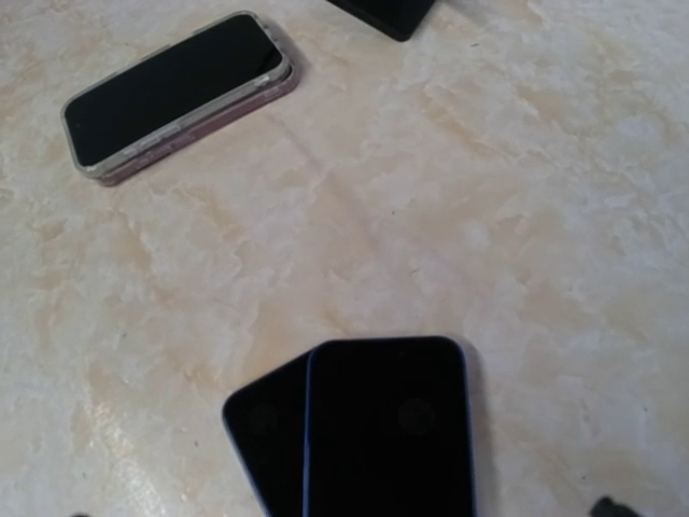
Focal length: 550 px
Distance of the point at (179,74) from the lens?
1. 34.3 cm
2. 52.7 cm
Answer: 1
Can you see whether the point at (368,57) or the point at (658,376) is farther from the camera?
1. the point at (658,376)
2. the point at (368,57)
Answer: 2
Find how much deeper the point at (341,44) is than the point at (324,270) in this image.
1. 12.6 cm
2. 4.5 cm
3. 7.5 cm
4. 21.1 cm
Answer: 3
From where this photo was taken, how far away is the point at (71,485)?
1. 108.6 cm
2. 52.4 cm
3. 25.3 cm
Answer: 3
